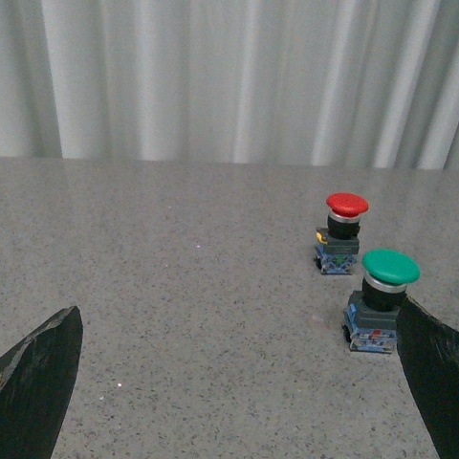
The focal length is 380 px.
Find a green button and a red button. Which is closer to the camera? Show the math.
Green button: at (387, 265), depth ≈ 26.2 cm
Red button: at (345, 205), depth ≈ 34.9 cm
Depths: 26.2 < 34.9
Answer: green button
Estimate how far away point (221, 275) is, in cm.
37.8
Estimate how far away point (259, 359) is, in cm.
28.4
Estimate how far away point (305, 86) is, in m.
0.631
